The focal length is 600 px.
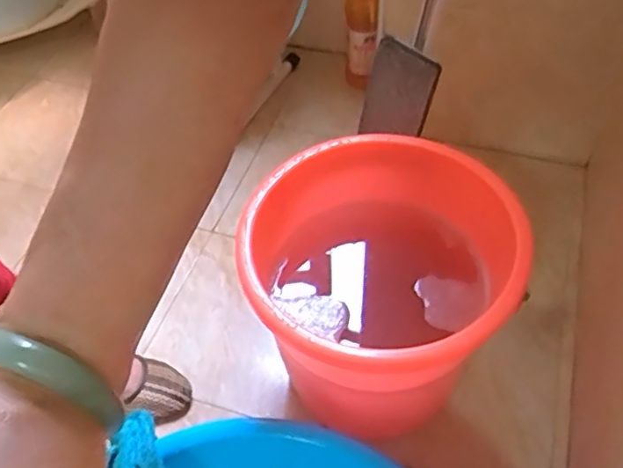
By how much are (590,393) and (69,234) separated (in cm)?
80.9

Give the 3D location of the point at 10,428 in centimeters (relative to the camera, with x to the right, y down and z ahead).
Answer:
(-9.5, 6.1, 18.8)

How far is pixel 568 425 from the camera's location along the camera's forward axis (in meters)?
0.829

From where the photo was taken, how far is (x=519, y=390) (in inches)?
33.92

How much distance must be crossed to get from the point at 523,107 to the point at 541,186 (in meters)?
0.145

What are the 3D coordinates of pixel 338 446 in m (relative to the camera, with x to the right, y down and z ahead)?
(0.029, 0.226, 0.637)

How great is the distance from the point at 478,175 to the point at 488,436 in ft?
1.176

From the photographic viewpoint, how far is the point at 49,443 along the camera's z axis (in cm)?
19.0

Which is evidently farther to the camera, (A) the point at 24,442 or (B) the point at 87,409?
(B) the point at 87,409

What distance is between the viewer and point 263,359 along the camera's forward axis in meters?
0.906

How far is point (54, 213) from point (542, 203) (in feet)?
3.136

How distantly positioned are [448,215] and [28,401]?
62.6 cm

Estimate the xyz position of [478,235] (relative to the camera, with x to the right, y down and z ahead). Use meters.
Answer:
(0.202, 0.002, 0.729)

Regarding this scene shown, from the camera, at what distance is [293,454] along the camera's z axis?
664mm

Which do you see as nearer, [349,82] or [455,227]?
[455,227]

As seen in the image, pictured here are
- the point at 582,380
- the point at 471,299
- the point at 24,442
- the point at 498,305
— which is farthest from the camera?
the point at 582,380

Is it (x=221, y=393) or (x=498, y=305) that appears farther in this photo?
(x=221, y=393)

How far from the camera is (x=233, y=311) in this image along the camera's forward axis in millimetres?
957

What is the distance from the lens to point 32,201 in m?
1.132

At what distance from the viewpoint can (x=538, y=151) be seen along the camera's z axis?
1.132m

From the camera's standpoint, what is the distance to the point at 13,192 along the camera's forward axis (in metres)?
1.161

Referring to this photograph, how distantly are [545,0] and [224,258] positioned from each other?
65.8 centimetres

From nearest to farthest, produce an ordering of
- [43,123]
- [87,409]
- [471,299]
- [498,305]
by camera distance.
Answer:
[87,409] → [498,305] → [471,299] → [43,123]
